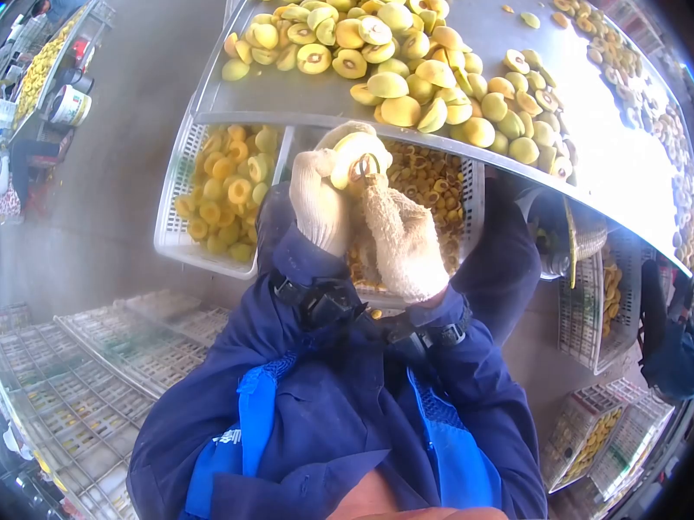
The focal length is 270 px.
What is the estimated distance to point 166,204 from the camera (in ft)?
2.079

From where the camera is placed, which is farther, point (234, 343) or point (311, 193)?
point (234, 343)

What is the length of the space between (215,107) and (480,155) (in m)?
0.550

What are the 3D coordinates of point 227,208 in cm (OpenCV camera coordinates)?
(-34.1, -14.9, 70.1)

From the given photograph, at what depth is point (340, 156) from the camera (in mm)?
251

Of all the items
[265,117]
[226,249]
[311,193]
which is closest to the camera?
[311,193]

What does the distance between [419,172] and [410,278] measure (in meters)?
0.508

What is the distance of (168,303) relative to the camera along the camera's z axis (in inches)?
31.35

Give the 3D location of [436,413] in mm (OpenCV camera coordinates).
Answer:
(103, 171, 253)

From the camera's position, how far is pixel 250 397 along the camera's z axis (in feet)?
0.707

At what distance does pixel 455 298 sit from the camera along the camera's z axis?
27.7 centimetres

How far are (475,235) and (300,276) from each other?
0.466m

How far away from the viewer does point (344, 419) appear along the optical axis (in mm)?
232

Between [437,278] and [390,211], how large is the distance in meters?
0.088

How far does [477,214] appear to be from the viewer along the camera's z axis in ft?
1.900

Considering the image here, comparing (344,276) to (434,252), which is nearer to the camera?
(434,252)

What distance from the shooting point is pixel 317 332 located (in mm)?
457

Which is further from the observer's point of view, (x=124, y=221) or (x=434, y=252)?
(x=124, y=221)

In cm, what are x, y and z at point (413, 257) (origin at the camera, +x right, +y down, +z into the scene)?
(6.4, -0.2, 25.3)

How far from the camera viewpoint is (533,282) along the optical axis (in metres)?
0.423

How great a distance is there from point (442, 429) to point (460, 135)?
460mm

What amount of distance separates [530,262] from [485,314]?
13.4cm

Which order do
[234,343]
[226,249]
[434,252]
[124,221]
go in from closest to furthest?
1. [434,252]
2. [234,343]
3. [226,249]
4. [124,221]
